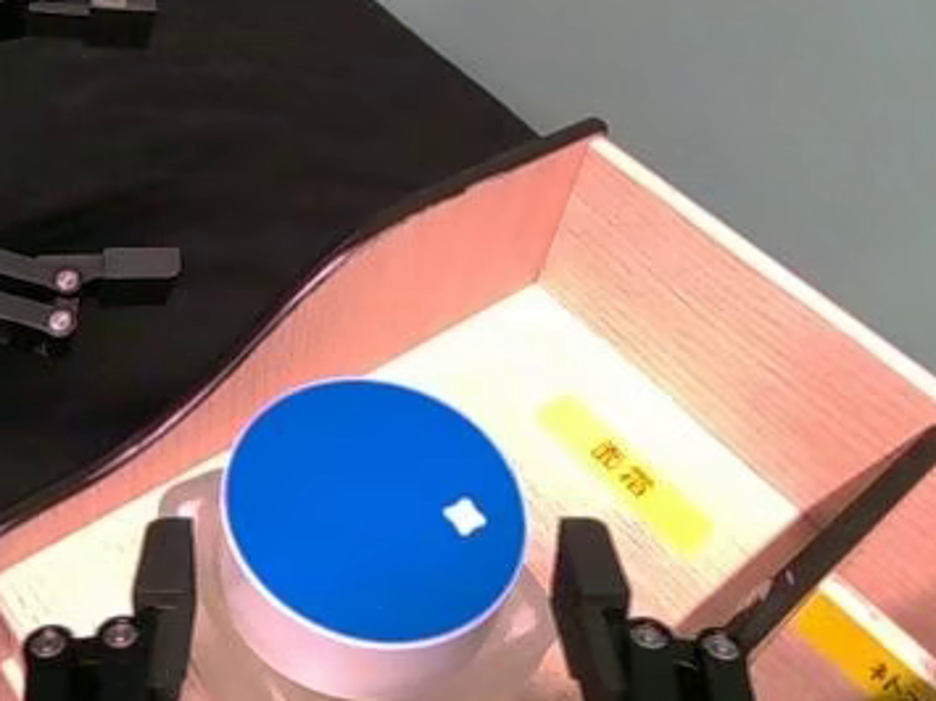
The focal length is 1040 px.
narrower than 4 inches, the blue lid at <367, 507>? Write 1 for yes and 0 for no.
1
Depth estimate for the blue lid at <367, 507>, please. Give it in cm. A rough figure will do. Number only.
16
